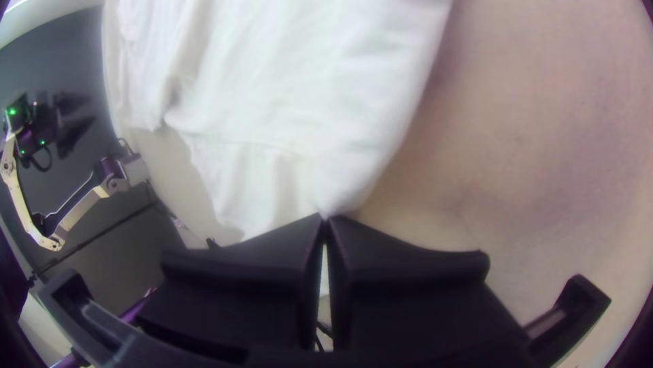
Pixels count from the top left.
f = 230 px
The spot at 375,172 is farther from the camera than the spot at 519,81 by 4.3 centimetres.
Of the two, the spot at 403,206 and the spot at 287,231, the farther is the spot at 403,206.
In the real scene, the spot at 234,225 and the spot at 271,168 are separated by 9.8 centimetres, point to point.
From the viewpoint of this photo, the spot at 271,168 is 14.7 centimetres away.
